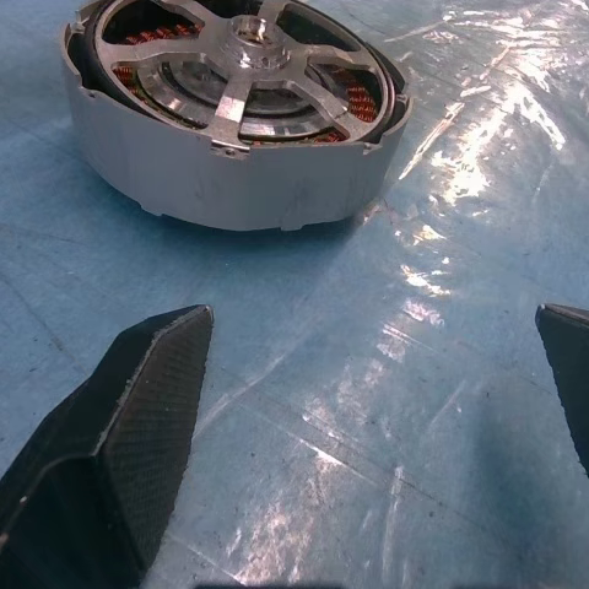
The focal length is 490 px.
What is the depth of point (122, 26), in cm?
12.4
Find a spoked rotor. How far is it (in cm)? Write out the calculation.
Position in the image: (243, 69)
Endpoints: (73, 115), (408, 115)
Span in pixels = 408 − 73 = 335 px
Actual span ≈ 8.3 cm
Depth = focal length × actual span / span in pixels = 490 × 8.3 / 335 = 12.1 cm
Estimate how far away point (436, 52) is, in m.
0.254
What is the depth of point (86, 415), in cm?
6.3
